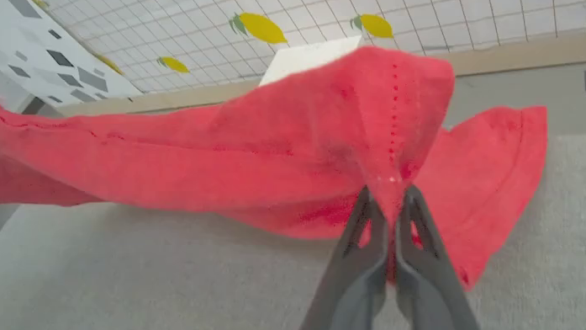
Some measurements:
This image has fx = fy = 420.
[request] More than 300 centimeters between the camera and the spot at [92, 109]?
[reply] No.
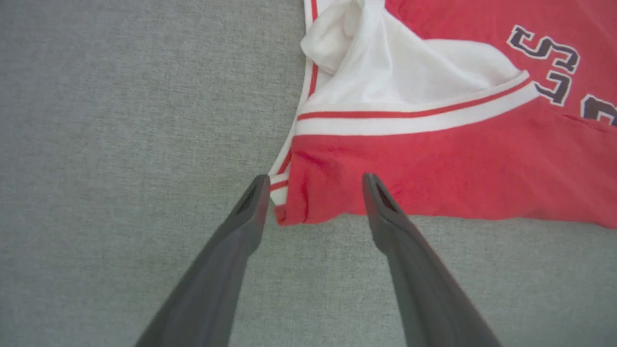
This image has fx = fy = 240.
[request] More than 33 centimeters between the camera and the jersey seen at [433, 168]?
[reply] No.
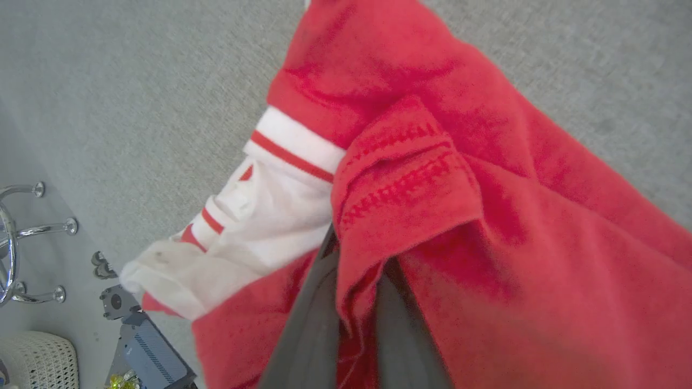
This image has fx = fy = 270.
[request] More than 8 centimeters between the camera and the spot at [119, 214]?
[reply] Yes.
